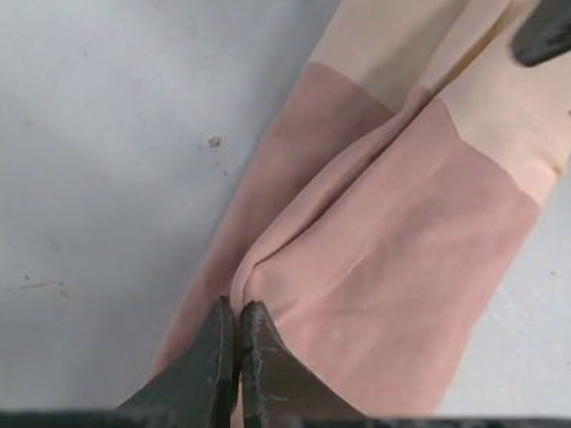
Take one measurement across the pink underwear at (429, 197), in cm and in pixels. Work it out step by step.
Physical span ≈ 8.6 cm
Opposite edges: (278, 116), (521, 246)
Apparent span = √((521 - 278)² + (246 - 116)²) = 276 px
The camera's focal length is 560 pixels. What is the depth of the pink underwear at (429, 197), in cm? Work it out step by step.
Distance = focal length × physical span / apparent span = 560 × 8.6 / 276 = 17.4 cm
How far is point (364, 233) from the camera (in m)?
0.162
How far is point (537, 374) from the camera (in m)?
0.194
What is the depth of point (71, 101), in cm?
17.2
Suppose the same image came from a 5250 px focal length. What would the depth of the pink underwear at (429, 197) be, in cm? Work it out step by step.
Distance = focal length × physical span / apparent span = 5250 × 8.6 / 276 = 163.6 cm
